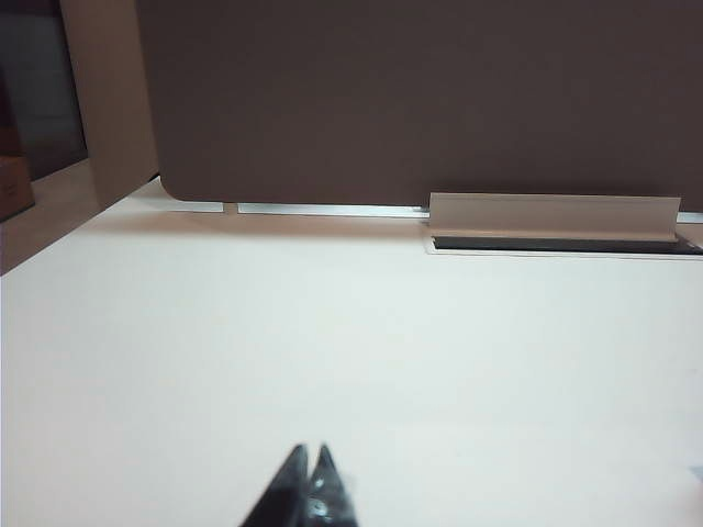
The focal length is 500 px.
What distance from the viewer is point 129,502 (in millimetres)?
300

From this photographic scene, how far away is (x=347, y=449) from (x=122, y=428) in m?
0.162

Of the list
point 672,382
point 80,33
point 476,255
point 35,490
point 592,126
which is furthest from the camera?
point 80,33

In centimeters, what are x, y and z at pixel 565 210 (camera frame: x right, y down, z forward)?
(31.0, -8.3, 75.9)

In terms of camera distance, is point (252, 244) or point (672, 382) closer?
point (672, 382)

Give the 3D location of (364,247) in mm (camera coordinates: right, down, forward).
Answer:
(5, -24, 697)

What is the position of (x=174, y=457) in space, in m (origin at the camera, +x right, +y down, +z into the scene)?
(-0.124, 0.128, 0.334)

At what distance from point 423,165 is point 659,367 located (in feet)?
1.475

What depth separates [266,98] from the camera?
29.43 inches

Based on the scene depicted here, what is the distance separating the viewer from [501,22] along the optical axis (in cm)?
68.2

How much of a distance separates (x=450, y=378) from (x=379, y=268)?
0.780 feet

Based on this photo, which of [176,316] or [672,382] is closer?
[672,382]

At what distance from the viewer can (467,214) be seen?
765 millimetres

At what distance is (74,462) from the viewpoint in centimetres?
32.8

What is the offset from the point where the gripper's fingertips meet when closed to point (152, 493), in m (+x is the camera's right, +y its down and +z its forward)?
(-0.118, 0.102, 0.211)

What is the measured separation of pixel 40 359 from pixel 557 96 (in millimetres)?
709

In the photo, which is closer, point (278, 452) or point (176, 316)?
point (278, 452)

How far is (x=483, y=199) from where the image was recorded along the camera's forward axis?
75.6 centimetres

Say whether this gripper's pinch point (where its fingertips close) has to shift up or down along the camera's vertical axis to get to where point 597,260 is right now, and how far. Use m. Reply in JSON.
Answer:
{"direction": "up", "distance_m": 0.043}

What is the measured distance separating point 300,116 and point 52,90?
3.132 metres

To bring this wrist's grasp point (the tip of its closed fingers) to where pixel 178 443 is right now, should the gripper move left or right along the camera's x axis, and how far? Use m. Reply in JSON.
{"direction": "left", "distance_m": 0.117}

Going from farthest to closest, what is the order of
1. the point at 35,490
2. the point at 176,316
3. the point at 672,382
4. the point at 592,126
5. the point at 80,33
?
the point at 80,33
the point at 592,126
the point at 176,316
the point at 672,382
the point at 35,490

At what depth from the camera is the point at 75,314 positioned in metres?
0.511

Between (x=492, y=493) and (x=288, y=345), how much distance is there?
0.224 metres

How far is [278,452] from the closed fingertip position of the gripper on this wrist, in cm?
26.3

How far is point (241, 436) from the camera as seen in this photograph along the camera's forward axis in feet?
1.155

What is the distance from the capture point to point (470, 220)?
30.21 inches
